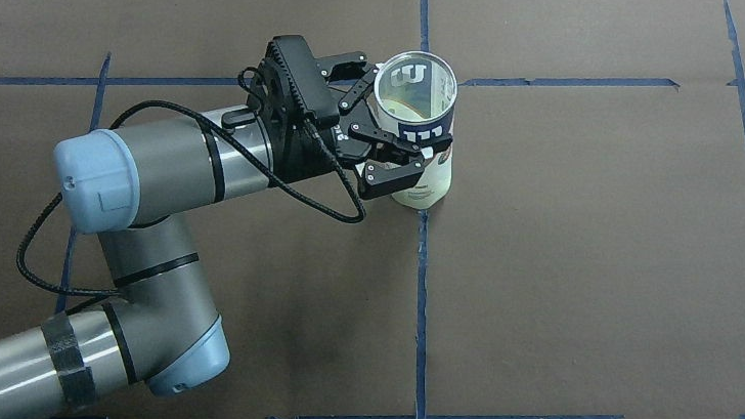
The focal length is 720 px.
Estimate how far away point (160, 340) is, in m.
0.613
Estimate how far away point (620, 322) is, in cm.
79.3
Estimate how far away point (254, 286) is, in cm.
80.3
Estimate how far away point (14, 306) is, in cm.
79.3
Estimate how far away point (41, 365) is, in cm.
56.7
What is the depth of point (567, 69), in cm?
90.3
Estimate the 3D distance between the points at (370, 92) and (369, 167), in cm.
7.8
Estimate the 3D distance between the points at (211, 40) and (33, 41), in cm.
22.4
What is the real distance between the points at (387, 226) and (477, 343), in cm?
16.7
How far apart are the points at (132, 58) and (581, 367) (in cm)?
65.9
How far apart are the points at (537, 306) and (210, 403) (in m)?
0.368
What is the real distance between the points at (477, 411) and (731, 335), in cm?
29.3
